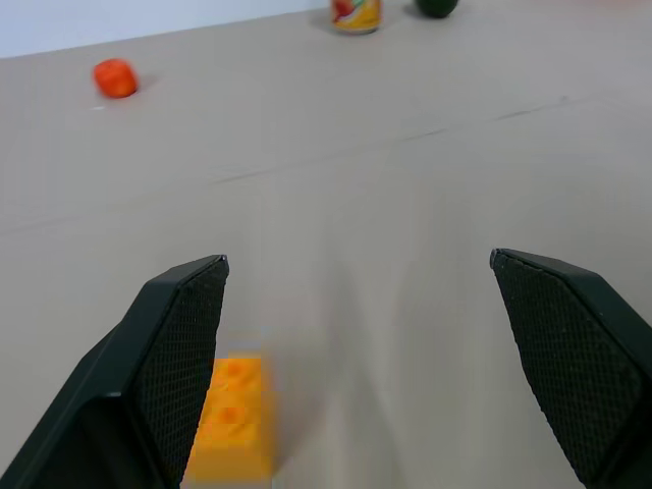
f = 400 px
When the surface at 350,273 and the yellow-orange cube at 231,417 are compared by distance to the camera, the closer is the yellow-orange cube at 231,417.
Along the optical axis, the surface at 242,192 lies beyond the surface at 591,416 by 8.6 inches.
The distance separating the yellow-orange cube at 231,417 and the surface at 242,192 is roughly 7.1 inches.
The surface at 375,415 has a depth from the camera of 6.7 inches.
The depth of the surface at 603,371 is 2.4 inches.
